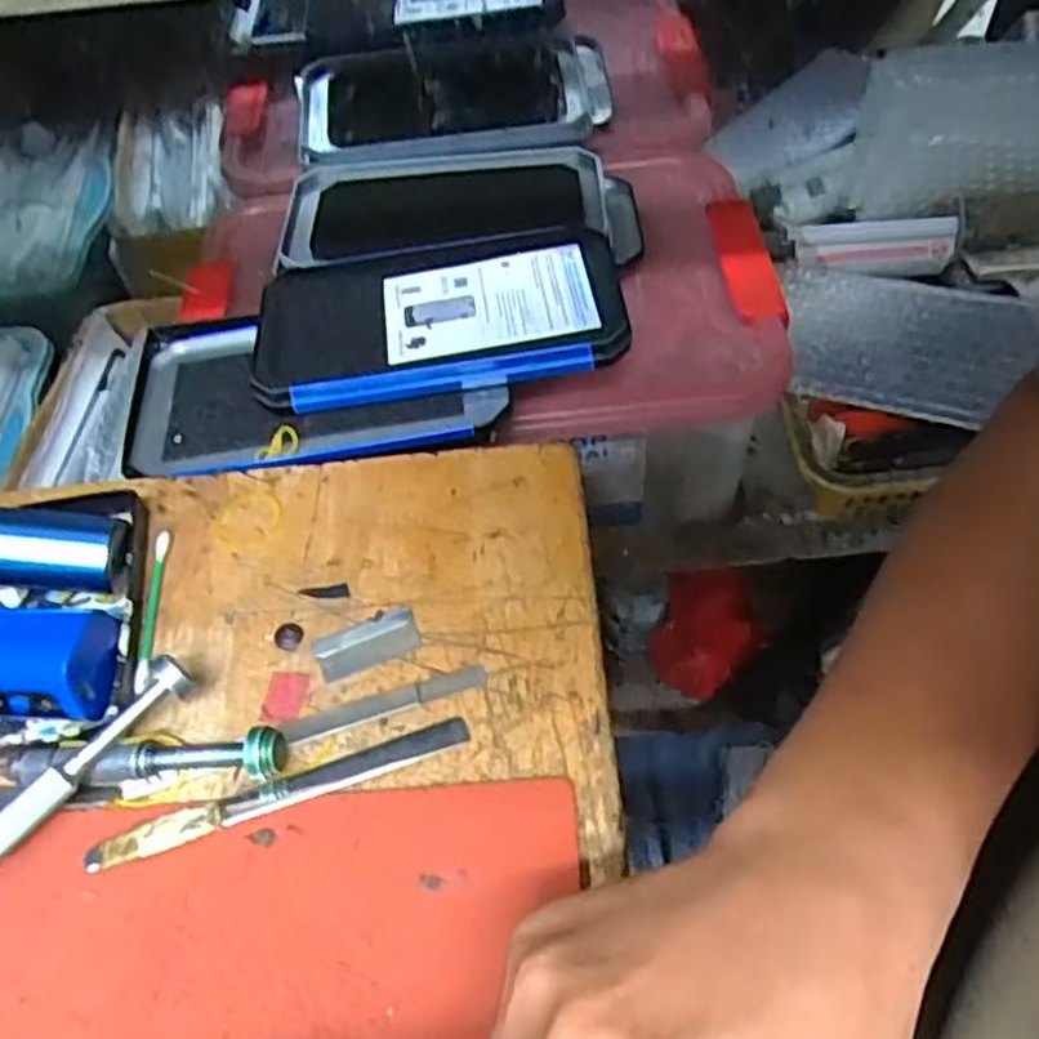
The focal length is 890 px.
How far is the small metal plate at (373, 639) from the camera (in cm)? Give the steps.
Edges: (317, 662), (417, 625)
Real span ≈ 4.0 cm
Apparent span = √((417 - 317)² + (662 - 625)²) = 107 px
Depth = focal length · real span / apparent span = 890 · 4.0 / 107 = 33.3 cm
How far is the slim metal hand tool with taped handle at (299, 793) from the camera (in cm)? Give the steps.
Edges: (84, 862), (468, 728)
Real span ≈ 13.7 cm
Apparent span = √((468 - 84)² + (862 - 728)²) = 407 px
Depth = focal length · real span / apparent span = 890 · 13.7 / 407 = 30.0 cm
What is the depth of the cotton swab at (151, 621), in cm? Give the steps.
Edges: (165, 530), (137, 694)
Real span ≈ 6.5 cm
Apparent span = √((165 - 137)² + (694 - 530)²) = 166 px
Depth = focal length · real span / apparent span = 890 · 6.5 / 166 = 34.8 cm
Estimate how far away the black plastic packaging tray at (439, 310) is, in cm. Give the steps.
Edges: (252, 352), (623, 296)
Real span ≈ 18.0 cm
Apparent span = √((623 - 252)² + (352 - 296)²) = 375 px
Depth = focal length · real span / apparent span = 890 · 18.0 / 375 = 42.7 cm
